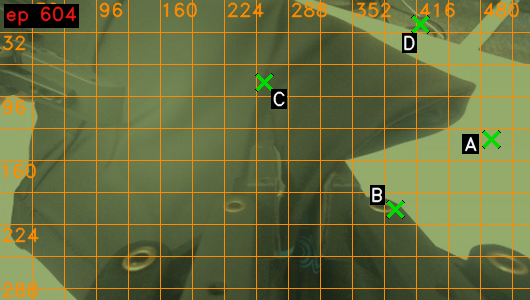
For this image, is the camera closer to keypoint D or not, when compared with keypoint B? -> no
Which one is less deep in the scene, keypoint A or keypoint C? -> keypoint C
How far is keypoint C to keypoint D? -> 154.9 cm
